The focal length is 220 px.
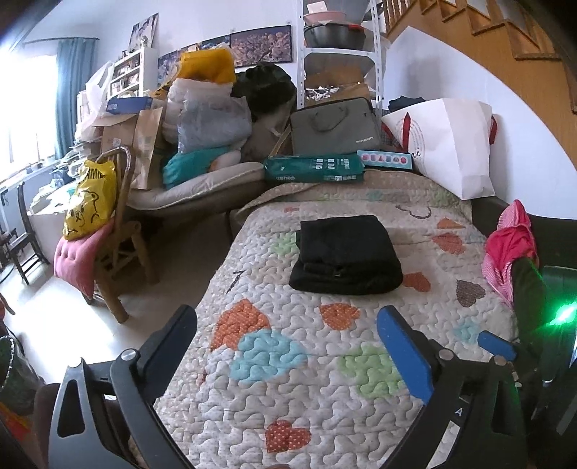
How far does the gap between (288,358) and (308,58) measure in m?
1.154

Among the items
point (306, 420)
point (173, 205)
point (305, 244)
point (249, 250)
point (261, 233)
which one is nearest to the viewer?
point (306, 420)

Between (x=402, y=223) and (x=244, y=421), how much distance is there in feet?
1.805

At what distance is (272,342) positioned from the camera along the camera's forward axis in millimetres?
272

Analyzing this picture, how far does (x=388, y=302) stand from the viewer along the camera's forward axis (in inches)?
12.85

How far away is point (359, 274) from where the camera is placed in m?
0.334

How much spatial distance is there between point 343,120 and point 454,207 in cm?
56.7

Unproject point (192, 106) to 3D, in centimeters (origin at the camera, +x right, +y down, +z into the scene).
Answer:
(-36.1, -51.6, 67.2)

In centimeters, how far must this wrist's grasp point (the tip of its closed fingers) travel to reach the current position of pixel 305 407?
15.7

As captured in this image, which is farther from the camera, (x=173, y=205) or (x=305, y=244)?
(x=173, y=205)

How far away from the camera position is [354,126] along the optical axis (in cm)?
79.5

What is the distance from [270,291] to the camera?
35.4 centimetres

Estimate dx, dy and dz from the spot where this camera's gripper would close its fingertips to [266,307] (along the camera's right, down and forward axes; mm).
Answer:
(-31, 63, 196)

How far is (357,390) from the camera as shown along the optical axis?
0.204 meters

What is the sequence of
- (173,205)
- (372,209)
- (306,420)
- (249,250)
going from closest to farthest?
1. (306,420)
2. (249,250)
3. (372,209)
4. (173,205)

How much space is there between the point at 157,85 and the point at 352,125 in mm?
2791

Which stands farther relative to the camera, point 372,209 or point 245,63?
point 245,63

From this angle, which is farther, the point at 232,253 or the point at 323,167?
the point at 323,167

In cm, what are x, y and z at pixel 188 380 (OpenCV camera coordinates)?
(-13.0, 18.1, 22.8)

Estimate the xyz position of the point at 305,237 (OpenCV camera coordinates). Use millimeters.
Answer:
(33, -10, 402)

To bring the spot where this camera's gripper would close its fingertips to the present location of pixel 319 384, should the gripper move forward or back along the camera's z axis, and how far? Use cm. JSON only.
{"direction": "forward", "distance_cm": 8.6}

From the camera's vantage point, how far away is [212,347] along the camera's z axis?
0.270 metres

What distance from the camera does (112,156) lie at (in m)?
0.696

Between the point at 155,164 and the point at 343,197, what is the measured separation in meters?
0.716

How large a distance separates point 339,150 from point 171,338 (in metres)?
0.884

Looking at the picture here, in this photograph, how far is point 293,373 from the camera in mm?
232

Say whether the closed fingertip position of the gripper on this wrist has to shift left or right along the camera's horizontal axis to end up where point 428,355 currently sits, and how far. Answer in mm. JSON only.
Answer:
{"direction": "right", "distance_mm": 53}
